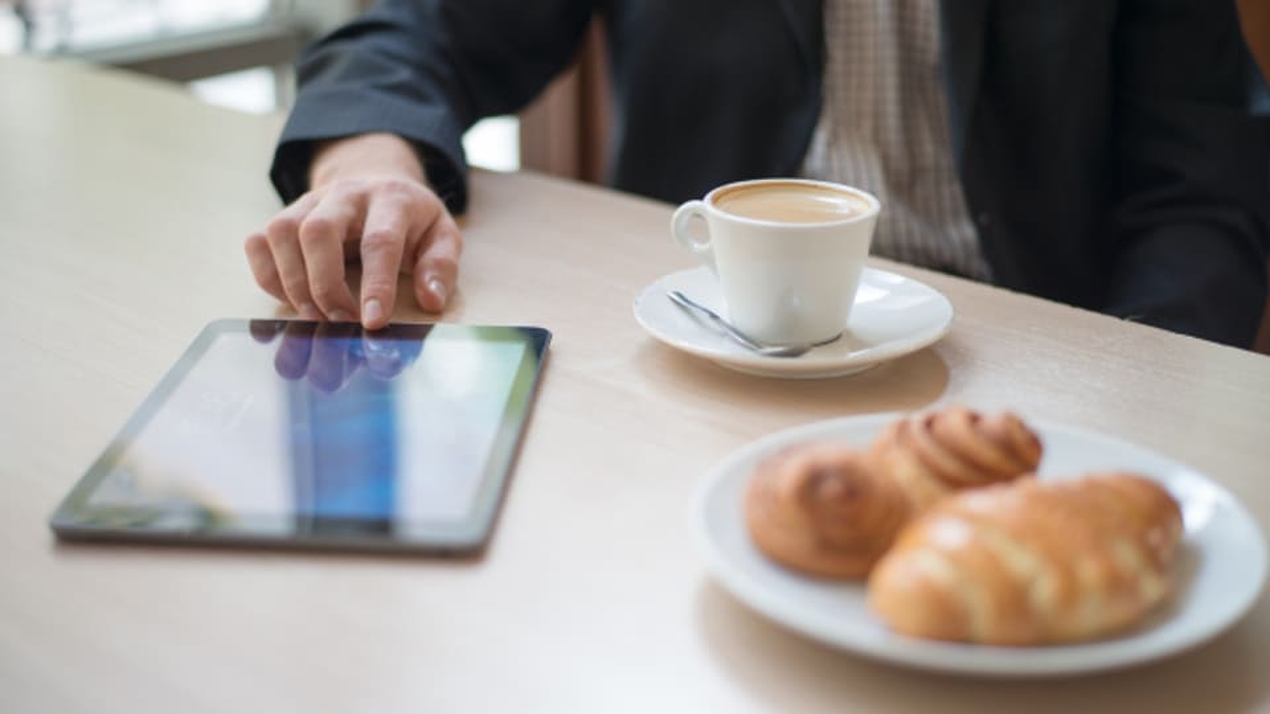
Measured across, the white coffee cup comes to 7.9 cm.
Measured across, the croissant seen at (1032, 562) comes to 5.6 cm.
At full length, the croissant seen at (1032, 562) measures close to 11.1 cm.
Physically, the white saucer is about 15.6 cm in length.
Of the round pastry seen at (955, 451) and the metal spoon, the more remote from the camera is the metal spoon.
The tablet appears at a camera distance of 81.2 cm.
